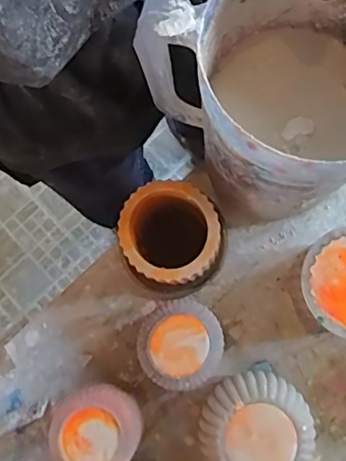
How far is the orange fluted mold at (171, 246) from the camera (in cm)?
48.9
